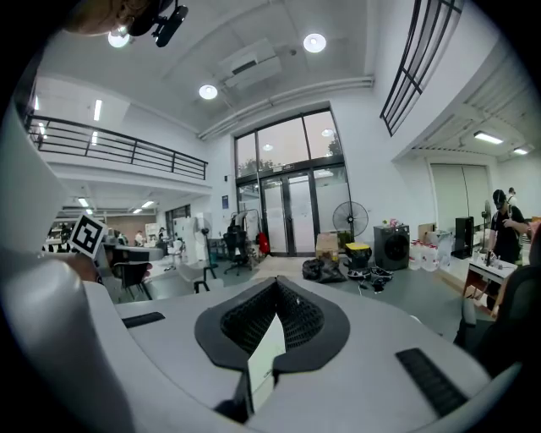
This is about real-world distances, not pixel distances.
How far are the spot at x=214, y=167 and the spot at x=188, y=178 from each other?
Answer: 1.15 metres
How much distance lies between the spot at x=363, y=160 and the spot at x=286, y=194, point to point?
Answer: 2.20 metres
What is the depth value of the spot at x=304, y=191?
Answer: 3.47 metres
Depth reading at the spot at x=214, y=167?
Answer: 4.31 metres
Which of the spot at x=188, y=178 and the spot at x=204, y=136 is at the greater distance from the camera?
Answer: the spot at x=204, y=136
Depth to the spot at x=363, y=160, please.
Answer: 2.64 metres
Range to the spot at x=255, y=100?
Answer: 3.32 metres
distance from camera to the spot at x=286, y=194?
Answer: 3.66 metres
